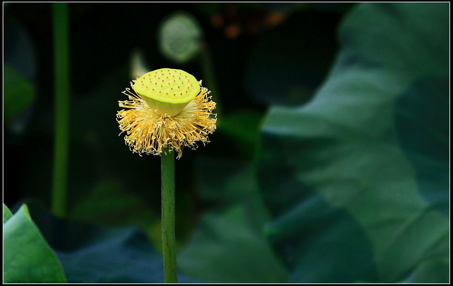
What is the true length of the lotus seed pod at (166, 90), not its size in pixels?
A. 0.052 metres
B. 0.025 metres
A.
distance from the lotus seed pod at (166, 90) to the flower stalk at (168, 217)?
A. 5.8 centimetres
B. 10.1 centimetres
B.
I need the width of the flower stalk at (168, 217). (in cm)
1.0 centimetres
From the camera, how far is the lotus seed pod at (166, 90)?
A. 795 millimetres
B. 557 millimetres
B.
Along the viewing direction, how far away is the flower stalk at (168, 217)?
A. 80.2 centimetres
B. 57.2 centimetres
B.
